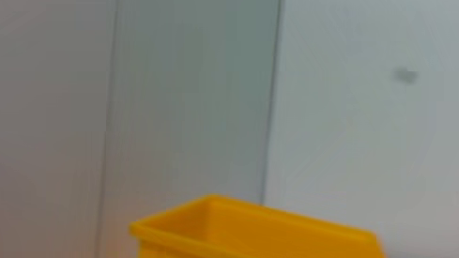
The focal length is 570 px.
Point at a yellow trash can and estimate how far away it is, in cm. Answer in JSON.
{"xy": [254, 239], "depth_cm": 58.4}
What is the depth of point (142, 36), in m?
0.579
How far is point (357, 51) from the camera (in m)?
0.851
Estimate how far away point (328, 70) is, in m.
0.868
